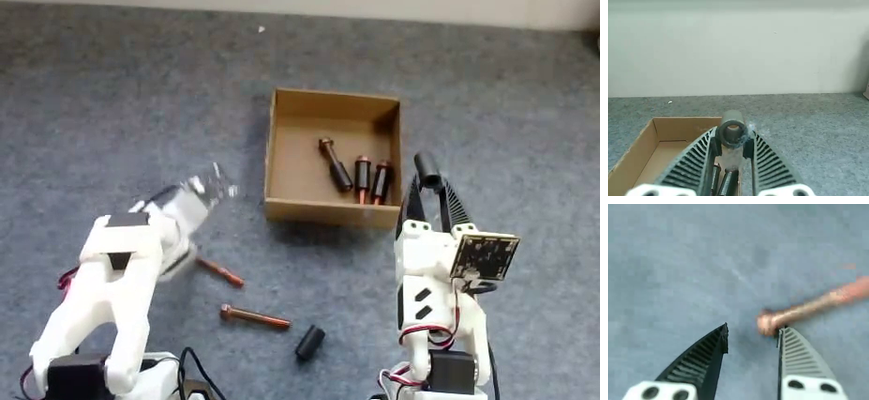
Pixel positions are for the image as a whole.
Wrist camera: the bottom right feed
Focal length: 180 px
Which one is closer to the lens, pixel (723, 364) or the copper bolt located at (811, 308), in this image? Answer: the copper bolt located at (811, 308)
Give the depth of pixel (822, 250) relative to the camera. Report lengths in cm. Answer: 10.6 centimeters
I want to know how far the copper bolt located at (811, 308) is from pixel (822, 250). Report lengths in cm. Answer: 3.4 centimeters
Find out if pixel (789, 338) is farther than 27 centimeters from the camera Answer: no
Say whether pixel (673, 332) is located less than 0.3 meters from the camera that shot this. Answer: yes
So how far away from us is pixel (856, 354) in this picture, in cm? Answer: 11.7 centimeters
